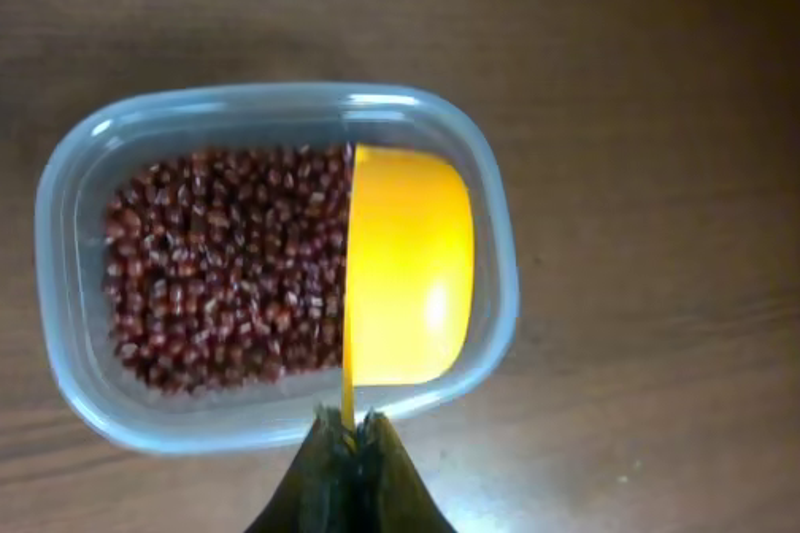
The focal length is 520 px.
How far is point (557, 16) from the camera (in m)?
0.309
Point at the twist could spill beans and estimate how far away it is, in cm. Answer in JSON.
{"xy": [229, 264], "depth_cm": 19.3}
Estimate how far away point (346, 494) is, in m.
0.071
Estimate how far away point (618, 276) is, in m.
0.297
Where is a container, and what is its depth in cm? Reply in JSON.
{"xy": [64, 232], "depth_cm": 15.6}
